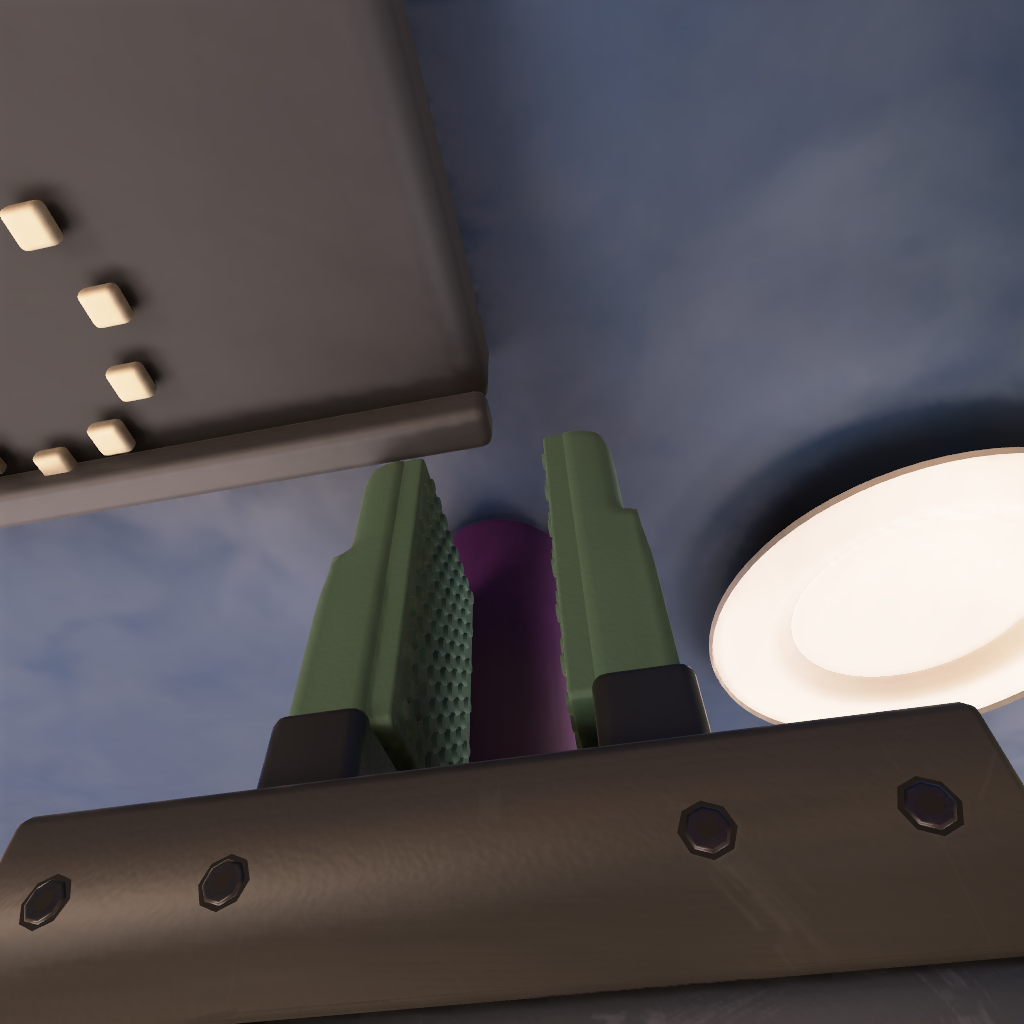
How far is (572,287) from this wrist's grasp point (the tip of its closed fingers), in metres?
0.05

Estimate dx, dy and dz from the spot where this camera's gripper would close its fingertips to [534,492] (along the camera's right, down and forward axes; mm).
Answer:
(7, -7, 33)

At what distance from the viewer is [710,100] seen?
112 millimetres

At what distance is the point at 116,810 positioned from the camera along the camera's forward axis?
71 millimetres

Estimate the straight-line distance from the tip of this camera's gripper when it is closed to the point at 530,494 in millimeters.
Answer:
35

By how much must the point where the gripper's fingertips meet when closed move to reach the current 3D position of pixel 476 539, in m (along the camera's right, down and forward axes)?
(-0.007, 0.004, 0.032)

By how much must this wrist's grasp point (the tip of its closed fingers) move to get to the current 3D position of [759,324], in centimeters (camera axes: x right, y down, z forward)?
(5.0, -4.0, 0.6)

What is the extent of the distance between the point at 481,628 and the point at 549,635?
15mm

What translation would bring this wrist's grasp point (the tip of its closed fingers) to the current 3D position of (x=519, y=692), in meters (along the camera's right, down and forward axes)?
(0.003, 0.032, 0.000)

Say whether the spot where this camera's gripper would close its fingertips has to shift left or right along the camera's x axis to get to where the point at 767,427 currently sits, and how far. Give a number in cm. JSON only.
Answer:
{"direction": "right", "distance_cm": 5.8}

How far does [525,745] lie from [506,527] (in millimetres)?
57

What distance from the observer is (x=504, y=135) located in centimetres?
11.5

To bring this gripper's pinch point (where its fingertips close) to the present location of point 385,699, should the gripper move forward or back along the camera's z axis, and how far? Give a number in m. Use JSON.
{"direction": "back", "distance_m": 0.048}

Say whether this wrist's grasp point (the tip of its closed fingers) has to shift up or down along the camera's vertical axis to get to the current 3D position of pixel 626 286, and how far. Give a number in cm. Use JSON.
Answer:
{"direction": "up", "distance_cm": 4.5}

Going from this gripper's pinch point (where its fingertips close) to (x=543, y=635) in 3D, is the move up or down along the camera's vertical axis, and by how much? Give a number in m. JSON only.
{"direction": "down", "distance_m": 0.023}

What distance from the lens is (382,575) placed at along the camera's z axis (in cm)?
9.9

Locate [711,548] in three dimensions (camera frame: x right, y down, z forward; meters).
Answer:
(0.051, 0.009, 0.178)

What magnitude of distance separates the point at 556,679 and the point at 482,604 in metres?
0.02

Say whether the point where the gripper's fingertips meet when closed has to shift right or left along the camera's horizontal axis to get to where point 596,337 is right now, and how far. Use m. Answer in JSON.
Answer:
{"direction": "right", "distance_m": 0.018}

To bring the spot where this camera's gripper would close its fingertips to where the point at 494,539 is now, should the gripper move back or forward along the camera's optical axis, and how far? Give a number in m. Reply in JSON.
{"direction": "forward", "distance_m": 0.031}
